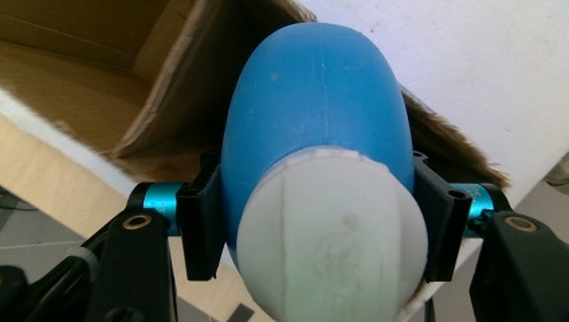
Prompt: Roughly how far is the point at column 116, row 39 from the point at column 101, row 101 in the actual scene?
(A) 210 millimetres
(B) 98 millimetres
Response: B

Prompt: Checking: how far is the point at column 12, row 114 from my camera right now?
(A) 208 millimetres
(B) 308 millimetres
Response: B

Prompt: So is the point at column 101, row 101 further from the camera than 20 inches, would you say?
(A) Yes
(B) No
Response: B

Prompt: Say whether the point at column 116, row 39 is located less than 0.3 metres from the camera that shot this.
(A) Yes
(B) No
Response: A

